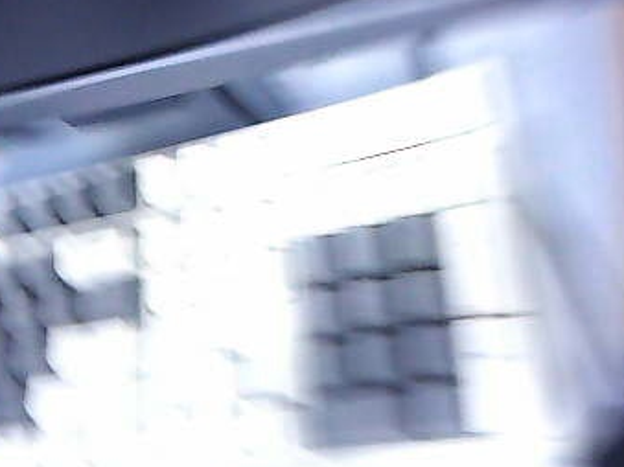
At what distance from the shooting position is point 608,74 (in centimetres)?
35.6

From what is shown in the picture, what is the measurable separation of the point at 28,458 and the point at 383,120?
0.659 ft

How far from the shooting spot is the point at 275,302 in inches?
12.73

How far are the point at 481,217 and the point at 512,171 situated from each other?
22 millimetres

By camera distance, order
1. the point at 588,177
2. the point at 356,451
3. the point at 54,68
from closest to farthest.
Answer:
the point at 54,68, the point at 356,451, the point at 588,177

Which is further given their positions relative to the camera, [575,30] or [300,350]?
[575,30]

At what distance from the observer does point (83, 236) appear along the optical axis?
36.0 centimetres

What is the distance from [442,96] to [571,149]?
70 millimetres

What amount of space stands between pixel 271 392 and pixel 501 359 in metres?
0.084

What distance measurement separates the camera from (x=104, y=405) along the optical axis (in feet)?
1.113

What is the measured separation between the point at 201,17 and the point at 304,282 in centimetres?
15.8

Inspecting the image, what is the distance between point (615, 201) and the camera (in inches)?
13.31

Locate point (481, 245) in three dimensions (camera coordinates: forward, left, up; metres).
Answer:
(0.300, -0.058, -0.004)

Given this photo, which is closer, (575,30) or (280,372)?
(280,372)

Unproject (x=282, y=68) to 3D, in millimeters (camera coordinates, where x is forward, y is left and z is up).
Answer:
(197, 7, 39)

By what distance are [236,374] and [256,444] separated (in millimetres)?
26

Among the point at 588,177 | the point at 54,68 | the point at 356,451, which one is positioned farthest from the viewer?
the point at 588,177

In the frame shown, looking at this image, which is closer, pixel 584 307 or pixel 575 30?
pixel 584 307

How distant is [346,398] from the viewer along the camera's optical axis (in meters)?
0.306

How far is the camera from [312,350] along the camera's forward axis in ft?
1.031

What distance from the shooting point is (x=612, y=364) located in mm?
314

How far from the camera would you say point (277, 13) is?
0.579ft

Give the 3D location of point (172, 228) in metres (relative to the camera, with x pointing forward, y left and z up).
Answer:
(0.345, 0.058, 0.002)
